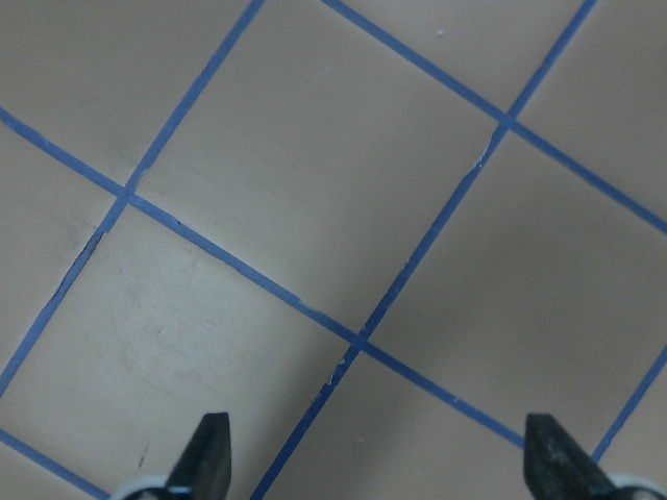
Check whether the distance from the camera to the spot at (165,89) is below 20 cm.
No
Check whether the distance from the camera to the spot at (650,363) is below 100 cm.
Yes
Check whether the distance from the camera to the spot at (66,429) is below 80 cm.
Yes
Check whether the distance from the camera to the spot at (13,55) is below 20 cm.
No
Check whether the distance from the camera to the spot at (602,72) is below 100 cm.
Yes
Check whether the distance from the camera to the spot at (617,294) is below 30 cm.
No
